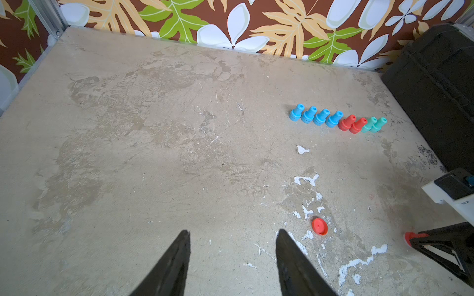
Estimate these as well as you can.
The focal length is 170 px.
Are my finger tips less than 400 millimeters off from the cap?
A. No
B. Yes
B
